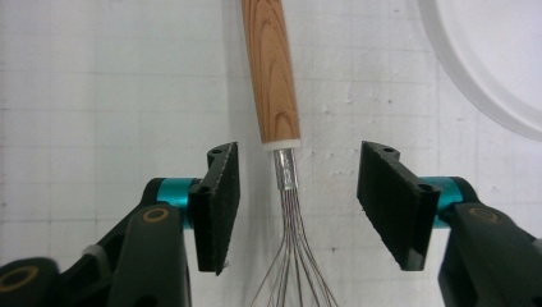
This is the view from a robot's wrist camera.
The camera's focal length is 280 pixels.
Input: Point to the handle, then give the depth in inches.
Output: (271, 70), 5 inches
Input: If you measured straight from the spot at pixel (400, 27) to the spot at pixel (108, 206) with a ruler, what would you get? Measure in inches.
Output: Straight line: 8 inches.
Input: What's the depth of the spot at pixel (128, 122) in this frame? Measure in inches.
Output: 6 inches, roughly.
